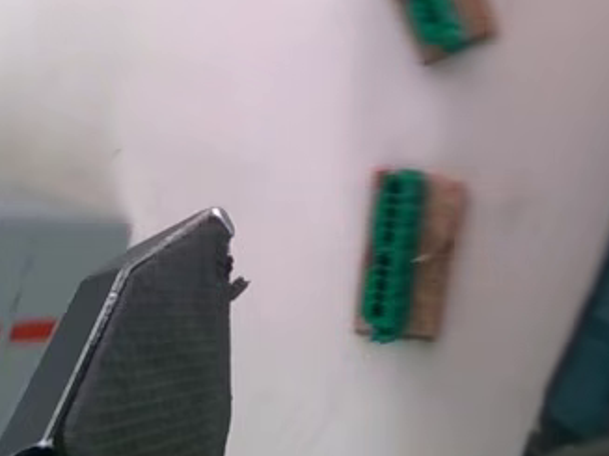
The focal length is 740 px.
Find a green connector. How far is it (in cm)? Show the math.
Position in the image: (405, 188)
Edges: (381, 342), (404, 170)
Apparent span = sqrt((404 - 381)^2 + (342 - 170)^2) = 174 px
Physical span ≈ 4.3 cm
Distance from the camera = focal length * physical span / apparent span = 740 * 4.3 / 174 = 18.3 cm
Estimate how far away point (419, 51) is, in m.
0.198
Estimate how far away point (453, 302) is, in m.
0.184
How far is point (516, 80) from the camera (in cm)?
19.0
